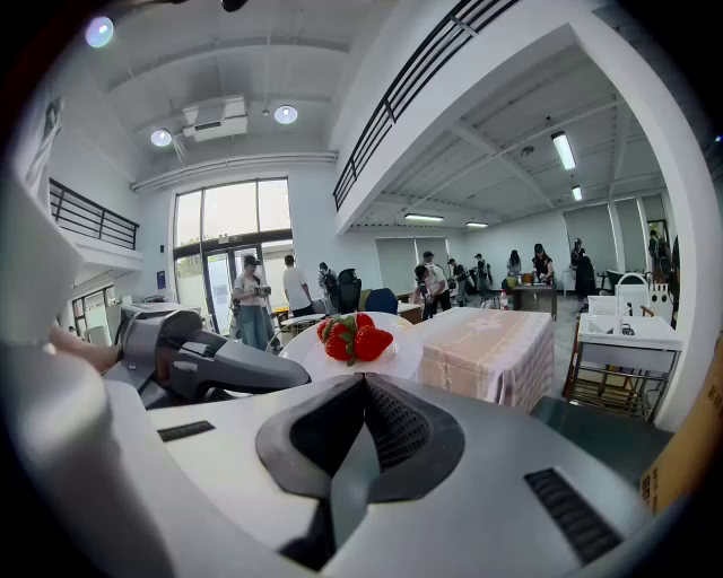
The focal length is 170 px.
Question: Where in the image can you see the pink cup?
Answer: not in view

Question: How far into the scene is the point at (411, 286), counting from the camera? Roughly is fine. Spell it out.
Answer: five hundred sixty centimetres

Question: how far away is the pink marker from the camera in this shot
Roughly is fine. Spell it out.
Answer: no pink marker in view

